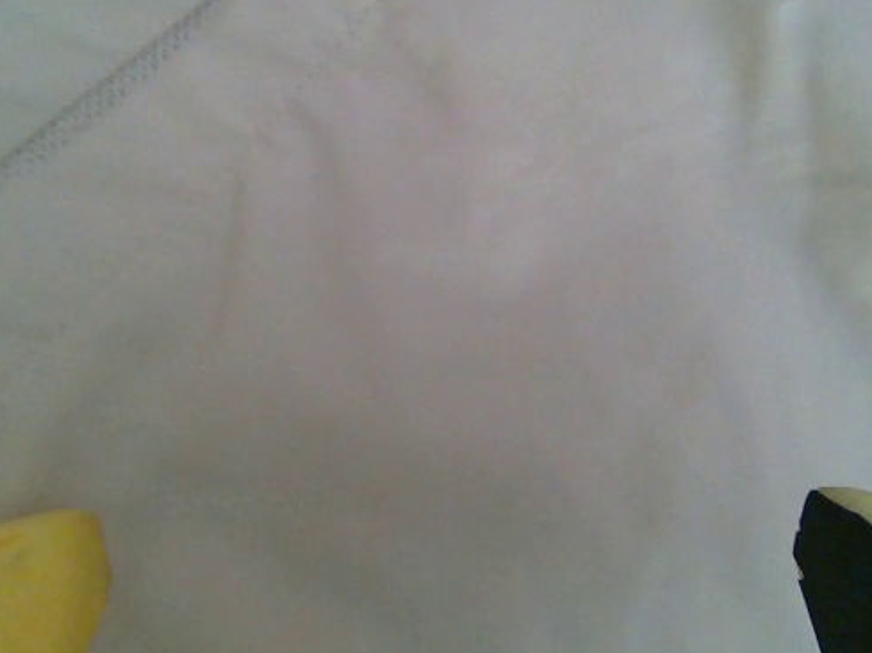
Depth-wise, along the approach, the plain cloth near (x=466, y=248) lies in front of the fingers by 5.3 cm.
